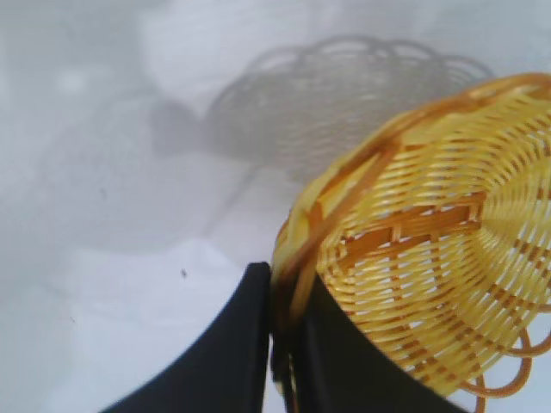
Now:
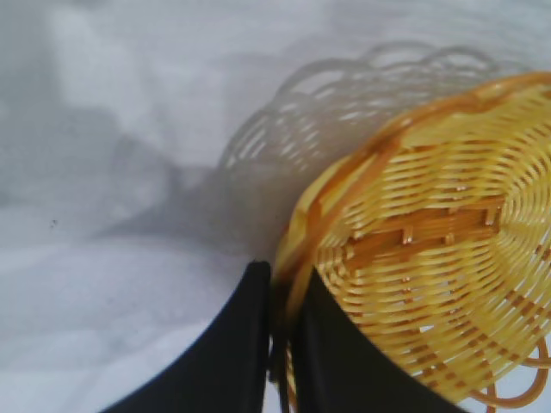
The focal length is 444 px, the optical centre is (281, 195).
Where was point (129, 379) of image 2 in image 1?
hidden
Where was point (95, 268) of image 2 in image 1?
hidden
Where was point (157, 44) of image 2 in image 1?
[264, 177]
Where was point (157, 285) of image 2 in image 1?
hidden
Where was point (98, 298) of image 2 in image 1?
hidden
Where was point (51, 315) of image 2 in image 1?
hidden
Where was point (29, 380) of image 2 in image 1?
hidden
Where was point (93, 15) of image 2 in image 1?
[229, 177]
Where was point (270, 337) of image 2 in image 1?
on the gripper
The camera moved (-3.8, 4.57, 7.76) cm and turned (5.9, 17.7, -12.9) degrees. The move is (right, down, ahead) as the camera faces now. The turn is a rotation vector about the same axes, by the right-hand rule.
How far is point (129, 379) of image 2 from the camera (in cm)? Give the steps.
Same point in image 1: hidden, so can't triangulate
Estimated depth ~ 15.4 cm
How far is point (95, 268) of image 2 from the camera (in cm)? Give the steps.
Same point in image 1: hidden, so can't triangulate
Estimated depth ~ 13.6 cm
